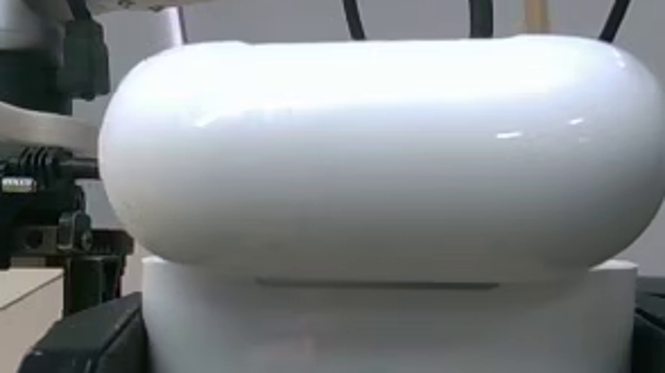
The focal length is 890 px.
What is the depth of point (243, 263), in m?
0.082
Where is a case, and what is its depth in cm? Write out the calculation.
Location: (392, 319)
Edge pixels: (143, 291), (634, 291)
Size in pixels = 634 - 143 = 491 px
True size ≈ 4.8 cm
Depth = focal length × true size / size in pixels = 890 × 4.8 / 491 = 8.7 cm
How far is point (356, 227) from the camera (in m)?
0.077
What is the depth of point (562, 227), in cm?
7.4
